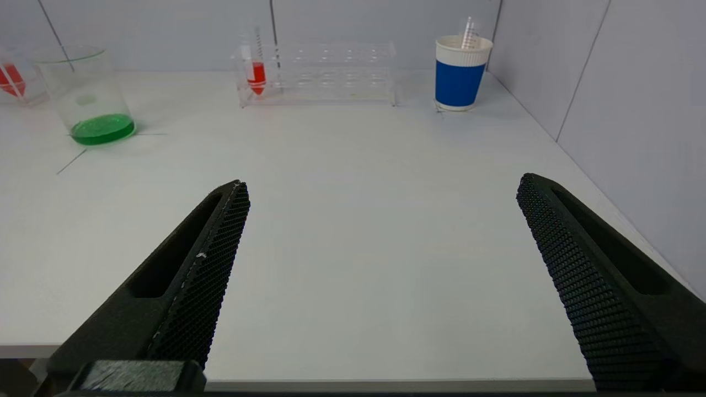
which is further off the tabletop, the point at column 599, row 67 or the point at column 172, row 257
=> point at column 172, row 257
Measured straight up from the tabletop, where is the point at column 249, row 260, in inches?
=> 0.0
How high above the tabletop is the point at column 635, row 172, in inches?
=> 1.6
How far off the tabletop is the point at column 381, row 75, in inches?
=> 1.2
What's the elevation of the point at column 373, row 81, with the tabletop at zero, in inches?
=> 1.1
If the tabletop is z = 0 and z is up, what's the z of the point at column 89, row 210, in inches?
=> 0.0
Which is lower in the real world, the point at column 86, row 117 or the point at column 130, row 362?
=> point at column 86, row 117
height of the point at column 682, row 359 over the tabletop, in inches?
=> 6.4
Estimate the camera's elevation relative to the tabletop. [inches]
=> 8.7
